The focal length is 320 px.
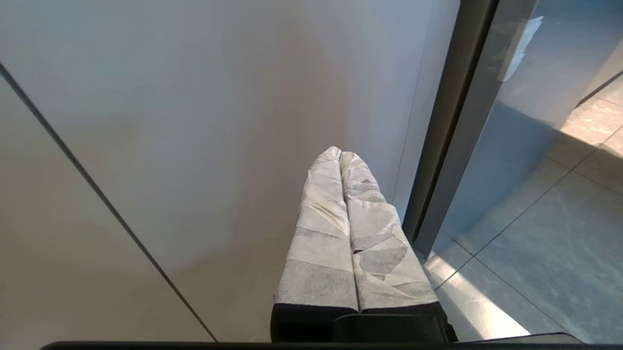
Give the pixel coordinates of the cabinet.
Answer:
[194,122]

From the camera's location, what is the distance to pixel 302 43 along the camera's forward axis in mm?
331

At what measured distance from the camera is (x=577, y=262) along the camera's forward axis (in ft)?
2.999

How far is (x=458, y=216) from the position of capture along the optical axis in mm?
824

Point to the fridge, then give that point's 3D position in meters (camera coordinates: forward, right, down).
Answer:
(505, 126), at (0.627, 0.387, -0.104)

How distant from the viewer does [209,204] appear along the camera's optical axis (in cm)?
38.1

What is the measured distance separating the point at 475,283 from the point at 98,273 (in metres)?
0.894

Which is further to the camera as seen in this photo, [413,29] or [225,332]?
[225,332]

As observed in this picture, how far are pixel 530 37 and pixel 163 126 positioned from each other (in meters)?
0.511

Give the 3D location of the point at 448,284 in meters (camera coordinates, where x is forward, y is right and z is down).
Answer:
(0.883, 0.382, 0.295)

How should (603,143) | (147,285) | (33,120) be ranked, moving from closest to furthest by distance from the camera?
(33,120) → (147,285) → (603,143)

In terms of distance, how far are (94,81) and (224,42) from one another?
4.22 inches

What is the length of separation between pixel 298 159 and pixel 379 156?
7.54 inches

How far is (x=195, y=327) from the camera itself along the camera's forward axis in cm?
52.7

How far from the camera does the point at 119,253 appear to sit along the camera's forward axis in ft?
1.128

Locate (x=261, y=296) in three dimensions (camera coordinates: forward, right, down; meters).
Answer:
(0.602, -0.093, 0.224)

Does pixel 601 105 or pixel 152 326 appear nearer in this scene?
pixel 152 326

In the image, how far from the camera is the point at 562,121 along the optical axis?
917 millimetres

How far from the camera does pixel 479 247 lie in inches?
37.50
